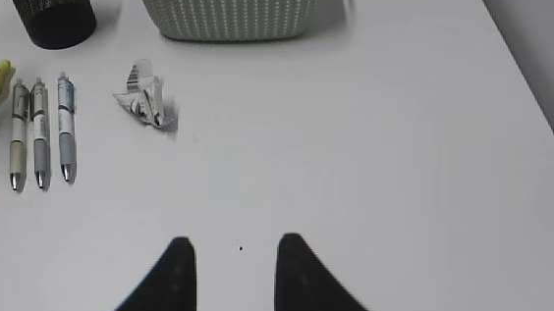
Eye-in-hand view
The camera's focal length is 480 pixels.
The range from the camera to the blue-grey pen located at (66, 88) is 19.2 inches.
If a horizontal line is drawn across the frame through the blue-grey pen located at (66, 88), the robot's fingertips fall below it.
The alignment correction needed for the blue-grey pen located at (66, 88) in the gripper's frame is 6.5 inches to the left and 2.0 inches down.
